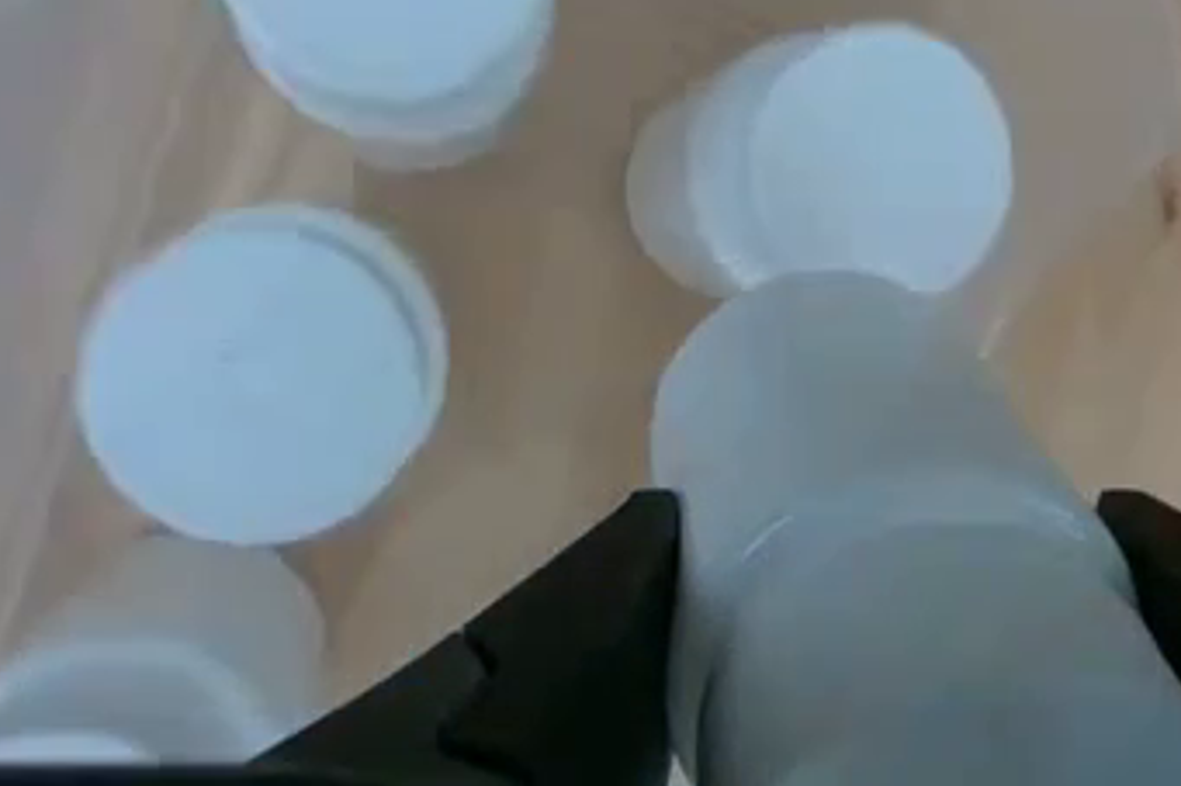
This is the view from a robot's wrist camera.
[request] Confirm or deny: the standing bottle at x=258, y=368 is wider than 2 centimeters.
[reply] Yes
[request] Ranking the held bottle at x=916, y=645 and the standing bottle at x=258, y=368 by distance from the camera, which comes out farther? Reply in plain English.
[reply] Seen from the camera, of the held bottle at x=916, y=645 and the standing bottle at x=258, y=368 the further one is the standing bottle.
